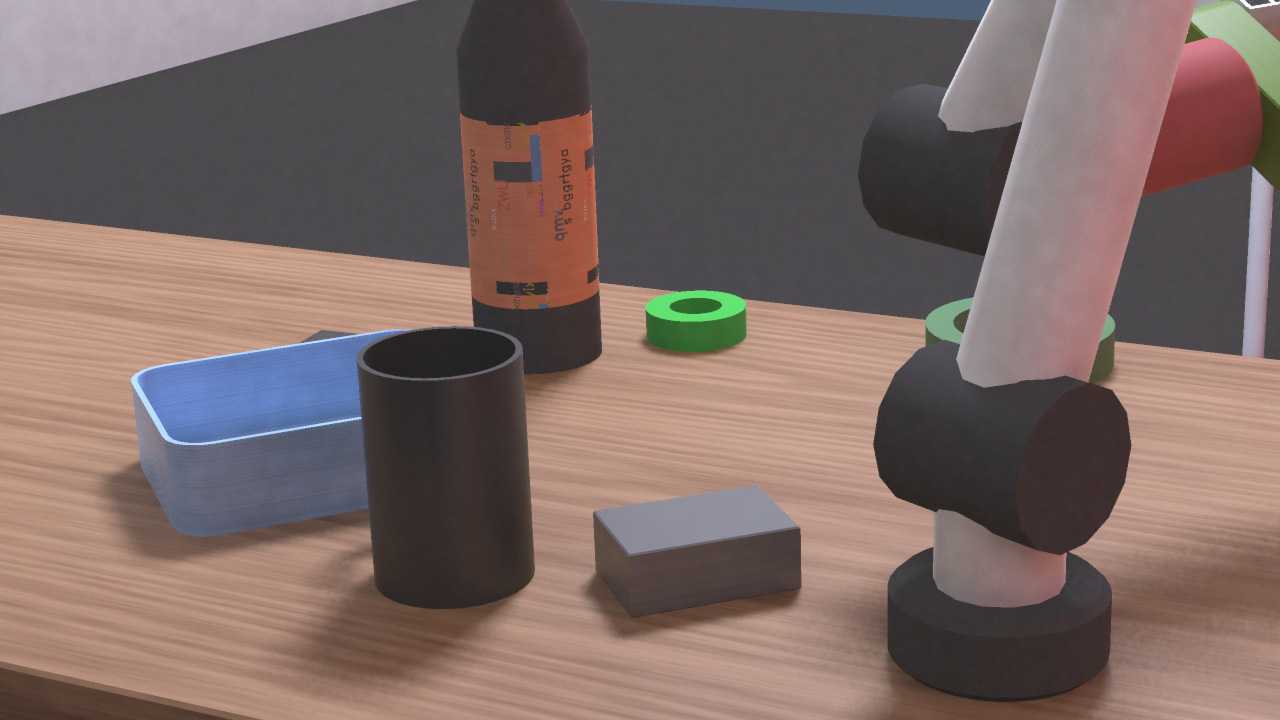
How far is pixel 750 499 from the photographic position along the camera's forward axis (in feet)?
3.451

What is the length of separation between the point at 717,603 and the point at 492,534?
10.6 cm

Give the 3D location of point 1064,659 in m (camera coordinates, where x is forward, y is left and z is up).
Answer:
(0.917, -0.172, -0.121)

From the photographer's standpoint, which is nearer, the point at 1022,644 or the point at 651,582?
the point at 1022,644

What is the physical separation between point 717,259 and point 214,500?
2832 mm

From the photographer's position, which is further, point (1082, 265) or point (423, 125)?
point (423, 125)

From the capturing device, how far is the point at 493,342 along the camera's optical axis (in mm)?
1049

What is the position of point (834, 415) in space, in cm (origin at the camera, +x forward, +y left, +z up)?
(123.9, -10.7, -3.0)

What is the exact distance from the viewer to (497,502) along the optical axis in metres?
1.017

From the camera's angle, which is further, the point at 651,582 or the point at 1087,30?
the point at 651,582

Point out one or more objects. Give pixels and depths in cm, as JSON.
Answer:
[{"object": "tray", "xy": [262, 462], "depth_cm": 111.1}, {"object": "box", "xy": [696, 550], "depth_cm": 100.8}]

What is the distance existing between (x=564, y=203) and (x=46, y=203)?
3339 mm

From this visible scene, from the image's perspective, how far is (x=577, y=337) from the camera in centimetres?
132.3

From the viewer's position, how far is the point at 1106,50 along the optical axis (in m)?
0.893

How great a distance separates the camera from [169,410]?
1219 millimetres

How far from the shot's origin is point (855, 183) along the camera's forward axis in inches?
171.38

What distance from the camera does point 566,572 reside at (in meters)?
1.057

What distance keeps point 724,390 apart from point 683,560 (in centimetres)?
28.7
